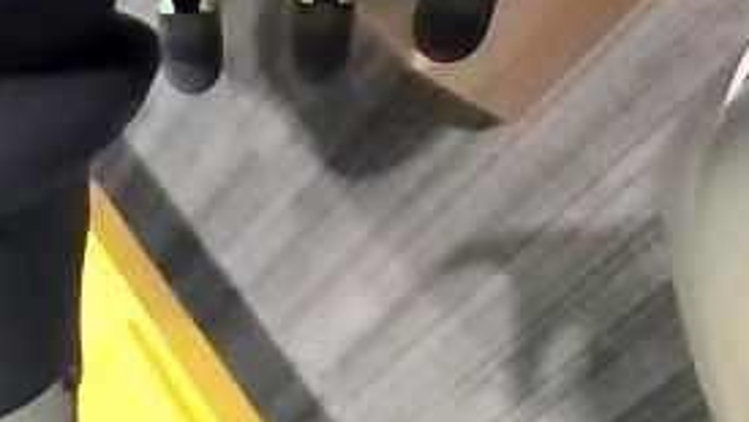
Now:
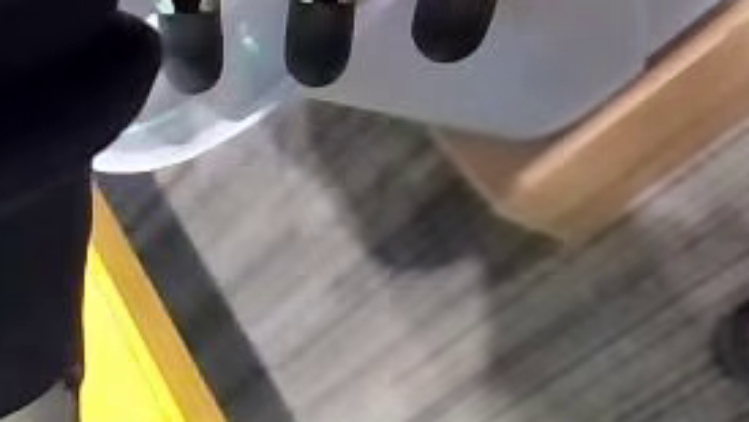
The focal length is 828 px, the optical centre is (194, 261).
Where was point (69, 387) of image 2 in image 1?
on the gripper
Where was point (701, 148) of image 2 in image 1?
[625, 12]
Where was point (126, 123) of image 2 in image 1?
on the gripper
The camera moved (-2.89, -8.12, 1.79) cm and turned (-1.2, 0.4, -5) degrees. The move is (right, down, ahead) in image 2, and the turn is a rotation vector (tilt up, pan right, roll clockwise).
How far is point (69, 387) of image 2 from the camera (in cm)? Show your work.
Match in image 1: it moves with the camera, so can't triangulate
Depth by eye ~ 7.1 cm
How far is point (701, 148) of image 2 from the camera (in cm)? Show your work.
Match in image 1: (625, 12)
Lens distortion: small
Without the rotation = (625, 12) rotated by (1.2, -0.4, 5) degrees = (641, 32)
Disparity in y = 32 - 148 = -116 px
Pixels from centre = 32 - 261 = -229 px
Depth = (focal length * move down - pixels from centre * move ahead) / disparity = (828 * (-8.12) - (-229) * 1.79) / (-116) = (-6723.36 - (-409.91)) / (-116) = -6313.45 / (-116) = 54.4 cm
